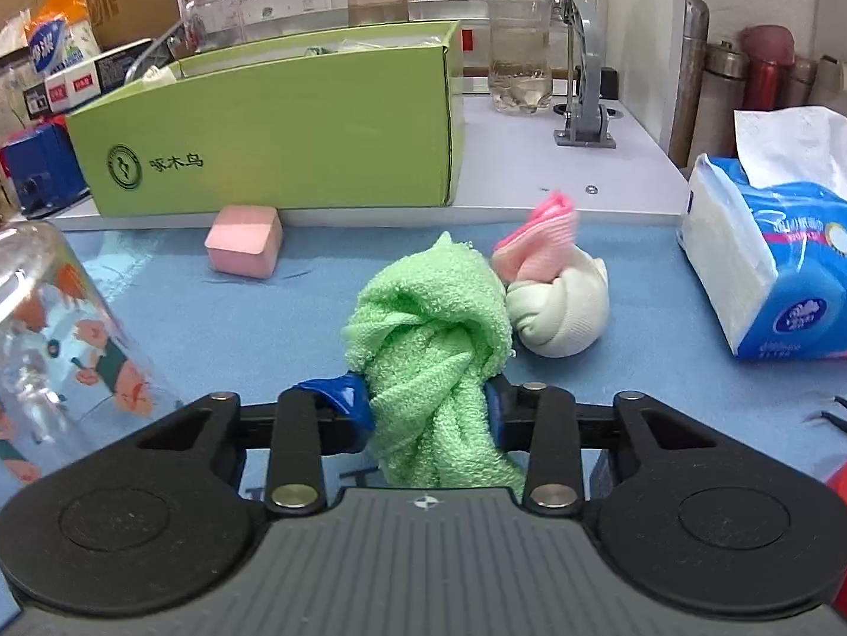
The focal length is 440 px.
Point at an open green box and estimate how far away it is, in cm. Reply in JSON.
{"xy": [289, 149], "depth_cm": 23.1}
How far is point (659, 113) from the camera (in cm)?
31.6
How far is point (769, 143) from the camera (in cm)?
16.1
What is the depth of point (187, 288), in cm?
22.5
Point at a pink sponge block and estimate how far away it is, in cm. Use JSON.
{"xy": [245, 241], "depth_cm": 22.5}
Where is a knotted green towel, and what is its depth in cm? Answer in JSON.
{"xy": [432, 345], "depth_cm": 11.3}
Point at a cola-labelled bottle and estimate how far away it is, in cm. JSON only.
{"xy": [518, 7], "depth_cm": 32.0}
